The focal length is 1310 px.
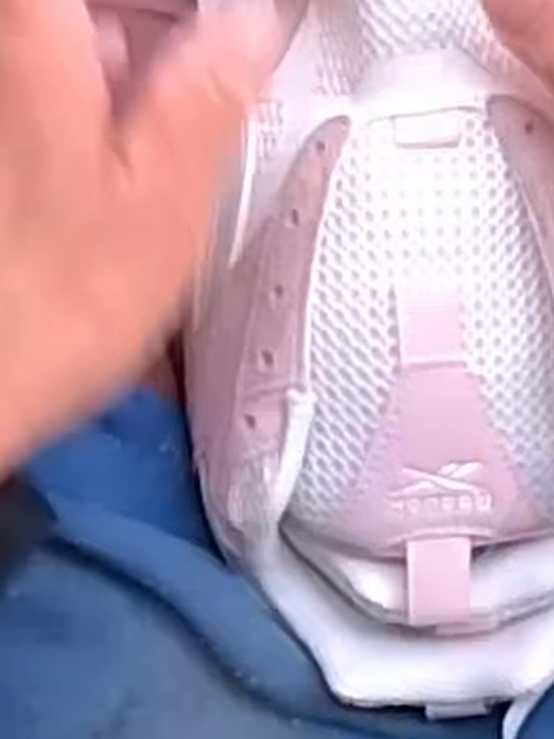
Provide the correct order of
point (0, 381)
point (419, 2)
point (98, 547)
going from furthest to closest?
point (98, 547)
point (419, 2)
point (0, 381)

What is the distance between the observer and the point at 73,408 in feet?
0.792

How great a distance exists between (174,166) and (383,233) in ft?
0.230

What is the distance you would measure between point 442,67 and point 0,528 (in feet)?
0.476

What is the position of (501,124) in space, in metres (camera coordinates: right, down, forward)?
(0.053, -0.058, 0.306)

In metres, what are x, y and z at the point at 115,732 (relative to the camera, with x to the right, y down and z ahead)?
(-0.040, 0.091, 0.340)

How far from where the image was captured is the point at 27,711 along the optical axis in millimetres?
336

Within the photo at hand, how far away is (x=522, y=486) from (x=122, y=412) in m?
0.104

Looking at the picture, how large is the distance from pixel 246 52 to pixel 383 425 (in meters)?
0.094

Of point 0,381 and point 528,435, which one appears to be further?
point 528,435

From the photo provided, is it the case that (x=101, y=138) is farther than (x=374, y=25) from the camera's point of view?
No

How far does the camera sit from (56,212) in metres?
0.237

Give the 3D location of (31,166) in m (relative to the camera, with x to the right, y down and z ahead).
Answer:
(-0.044, -0.036, 0.238)

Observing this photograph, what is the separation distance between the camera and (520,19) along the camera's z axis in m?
0.284

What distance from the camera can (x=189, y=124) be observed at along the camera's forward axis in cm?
25.8

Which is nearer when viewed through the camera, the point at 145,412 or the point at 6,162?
the point at 6,162

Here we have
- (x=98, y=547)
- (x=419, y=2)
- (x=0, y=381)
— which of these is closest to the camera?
(x=0, y=381)

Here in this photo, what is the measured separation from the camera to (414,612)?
12.76 inches

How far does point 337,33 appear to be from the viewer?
0.318 meters

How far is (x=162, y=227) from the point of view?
25.0 cm

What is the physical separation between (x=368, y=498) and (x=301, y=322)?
4.6 centimetres

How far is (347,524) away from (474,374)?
50mm

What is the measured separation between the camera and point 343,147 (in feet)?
1.027
